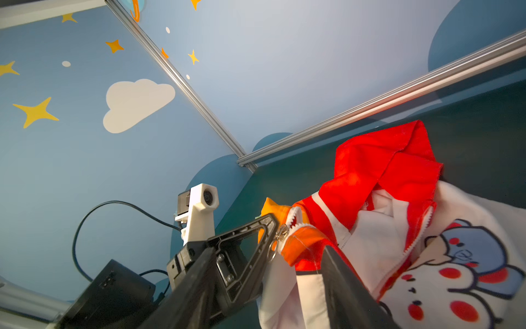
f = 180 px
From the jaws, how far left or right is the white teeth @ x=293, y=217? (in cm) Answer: 3.3 cm right
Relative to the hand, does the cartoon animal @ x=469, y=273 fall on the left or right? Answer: right
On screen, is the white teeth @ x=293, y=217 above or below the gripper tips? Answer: above
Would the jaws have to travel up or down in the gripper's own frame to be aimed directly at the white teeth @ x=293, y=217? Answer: down
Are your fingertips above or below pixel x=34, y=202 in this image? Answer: below
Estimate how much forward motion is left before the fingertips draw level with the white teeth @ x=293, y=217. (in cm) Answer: 7.9 cm
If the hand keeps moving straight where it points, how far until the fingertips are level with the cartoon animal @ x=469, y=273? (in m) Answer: 0.046 m
